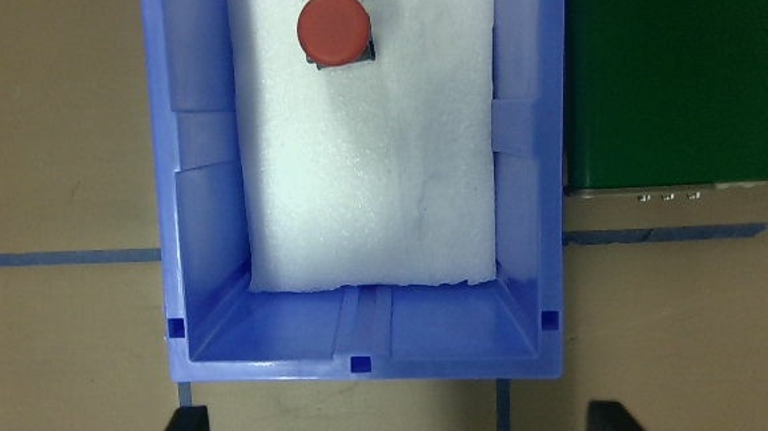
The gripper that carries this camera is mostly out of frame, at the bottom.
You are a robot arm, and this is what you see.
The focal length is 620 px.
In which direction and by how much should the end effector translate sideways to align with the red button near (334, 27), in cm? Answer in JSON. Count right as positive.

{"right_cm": -2.0}

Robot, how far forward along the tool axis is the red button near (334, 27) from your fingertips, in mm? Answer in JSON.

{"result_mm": 177}

